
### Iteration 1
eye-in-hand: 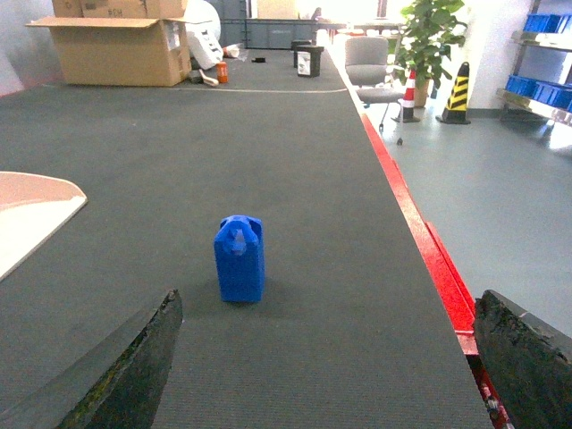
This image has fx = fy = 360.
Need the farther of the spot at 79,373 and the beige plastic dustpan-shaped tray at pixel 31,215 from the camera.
the beige plastic dustpan-shaped tray at pixel 31,215

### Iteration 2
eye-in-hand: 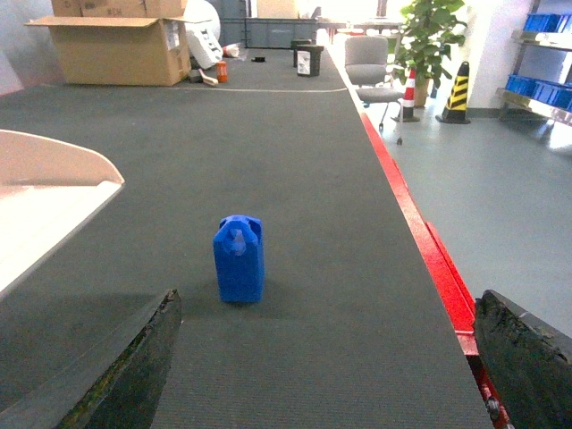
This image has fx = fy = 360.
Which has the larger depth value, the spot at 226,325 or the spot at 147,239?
the spot at 147,239
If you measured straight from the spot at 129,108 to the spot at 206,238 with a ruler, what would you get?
~85.8 cm
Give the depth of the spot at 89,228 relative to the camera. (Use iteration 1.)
~53.7 cm

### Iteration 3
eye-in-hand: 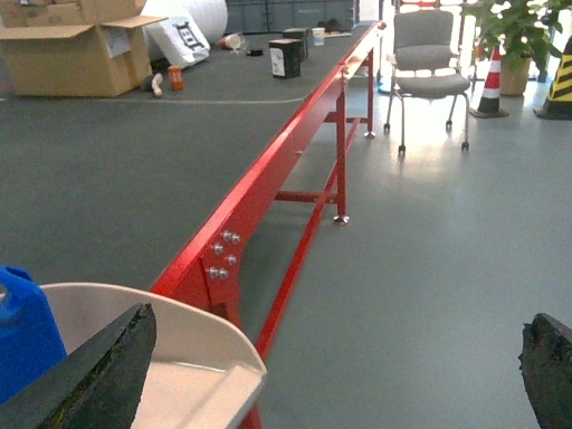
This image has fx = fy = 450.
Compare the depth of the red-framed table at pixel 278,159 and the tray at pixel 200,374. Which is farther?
the red-framed table
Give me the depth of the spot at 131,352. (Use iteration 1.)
~7.3 cm
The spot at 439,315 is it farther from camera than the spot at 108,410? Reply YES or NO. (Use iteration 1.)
YES
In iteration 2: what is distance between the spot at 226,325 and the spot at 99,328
~13.3 cm
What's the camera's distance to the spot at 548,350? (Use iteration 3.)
~8.7 cm
